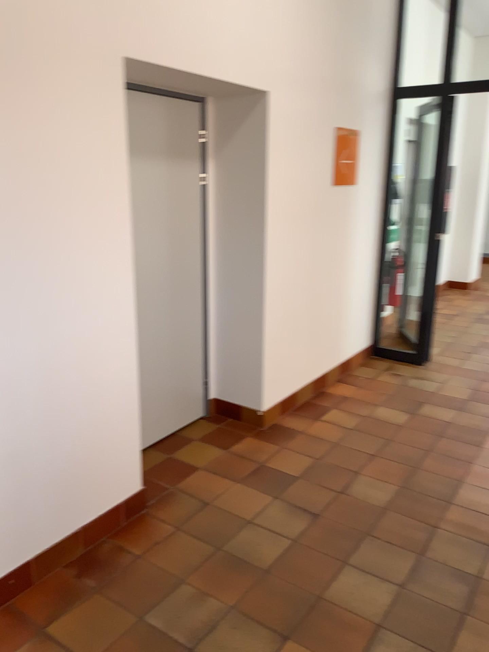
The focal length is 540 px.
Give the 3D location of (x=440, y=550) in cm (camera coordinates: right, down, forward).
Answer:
(89, 104, 244)

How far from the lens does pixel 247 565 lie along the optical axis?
7.65 ft

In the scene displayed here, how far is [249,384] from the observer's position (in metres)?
3.65

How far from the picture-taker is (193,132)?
3.28 metres

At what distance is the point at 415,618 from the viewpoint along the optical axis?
6.76 feet

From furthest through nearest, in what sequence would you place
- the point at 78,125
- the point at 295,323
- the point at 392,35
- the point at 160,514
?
the point at 392,35 > the point at 295,323 > the point at 160,514 > the point at 78,125

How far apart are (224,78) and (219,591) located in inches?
93.6

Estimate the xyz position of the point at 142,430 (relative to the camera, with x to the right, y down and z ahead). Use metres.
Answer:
(-0.62, 0.68, 3.31)

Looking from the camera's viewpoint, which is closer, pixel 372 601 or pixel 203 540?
pixel 372 601

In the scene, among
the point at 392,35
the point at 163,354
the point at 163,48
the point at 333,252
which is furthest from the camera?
the point at 392,35

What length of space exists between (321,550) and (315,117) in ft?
8.75

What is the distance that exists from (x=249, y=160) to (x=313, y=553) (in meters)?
2.20

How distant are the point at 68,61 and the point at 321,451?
8.14ft

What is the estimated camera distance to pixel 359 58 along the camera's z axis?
4020 millimetres

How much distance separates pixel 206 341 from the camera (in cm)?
374

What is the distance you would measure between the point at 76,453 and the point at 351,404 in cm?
226

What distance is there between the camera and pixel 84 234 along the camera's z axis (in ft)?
7.18

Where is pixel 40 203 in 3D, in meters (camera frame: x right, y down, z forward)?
(-0.75, -0.43, 2.00)

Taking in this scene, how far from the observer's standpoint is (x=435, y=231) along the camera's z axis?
4.70 meters

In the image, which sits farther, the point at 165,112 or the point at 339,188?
the point at 339,188

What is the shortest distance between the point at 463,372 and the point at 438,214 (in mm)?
1385

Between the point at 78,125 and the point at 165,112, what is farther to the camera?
the point at 165,112

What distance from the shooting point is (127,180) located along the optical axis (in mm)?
2824
